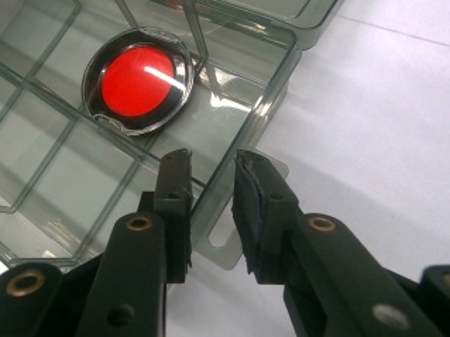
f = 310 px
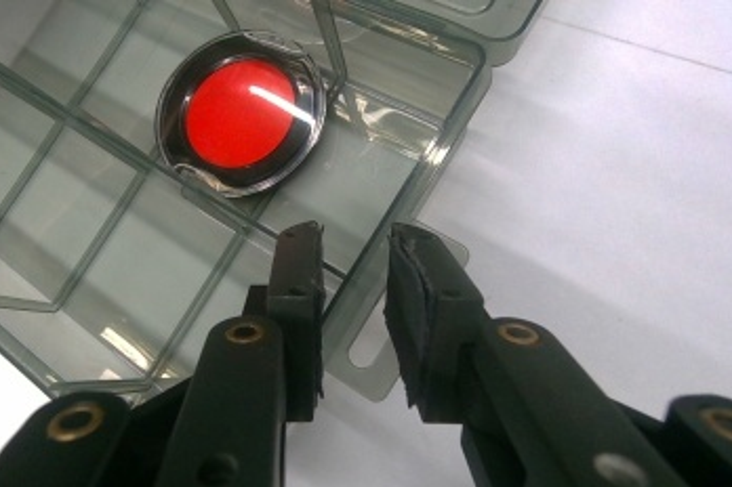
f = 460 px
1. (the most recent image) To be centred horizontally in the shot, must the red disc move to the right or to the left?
right
